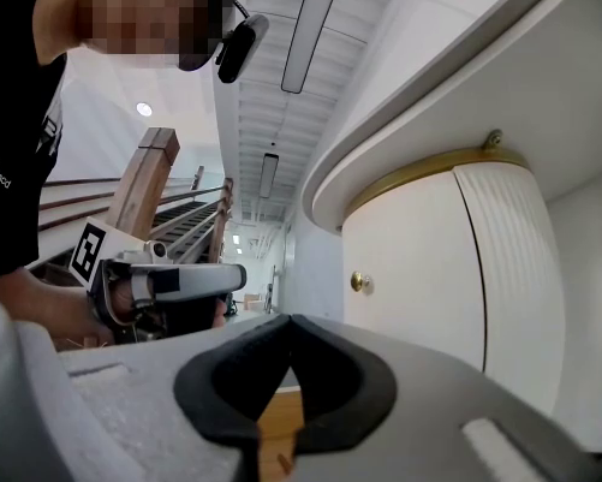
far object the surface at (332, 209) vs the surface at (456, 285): surface at (332, 209)
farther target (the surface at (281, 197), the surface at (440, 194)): surface at (281, 197)
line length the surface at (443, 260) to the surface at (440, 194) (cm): 7.5
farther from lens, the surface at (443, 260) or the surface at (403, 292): surface at (403, 292)
